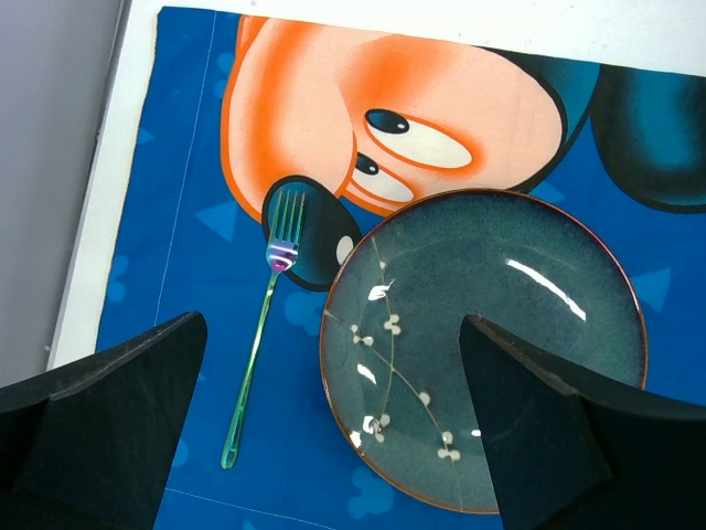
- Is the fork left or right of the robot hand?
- left
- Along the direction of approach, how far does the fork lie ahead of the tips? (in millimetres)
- 149 millimeters
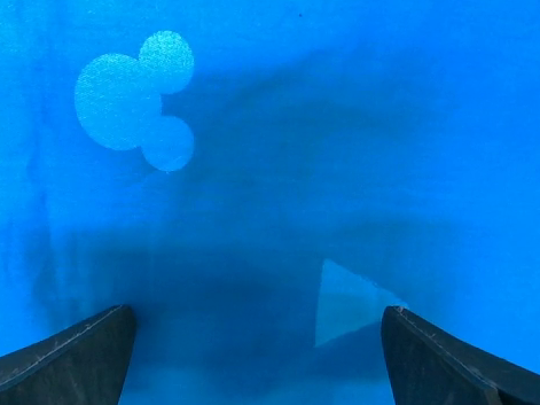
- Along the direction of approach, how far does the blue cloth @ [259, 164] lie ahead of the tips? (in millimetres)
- 23 millimeters
